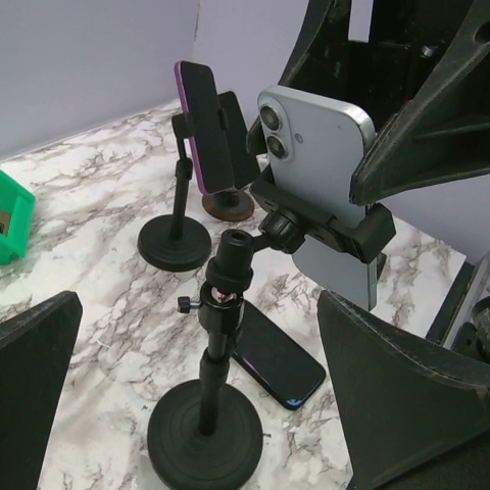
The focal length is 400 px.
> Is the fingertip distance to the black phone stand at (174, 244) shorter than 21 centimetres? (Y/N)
N
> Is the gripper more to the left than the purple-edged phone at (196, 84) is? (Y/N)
N
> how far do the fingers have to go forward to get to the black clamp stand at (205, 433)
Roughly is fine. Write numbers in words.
Three centimetres
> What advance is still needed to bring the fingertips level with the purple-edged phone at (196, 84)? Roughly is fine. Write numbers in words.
Thirty-four centimetres
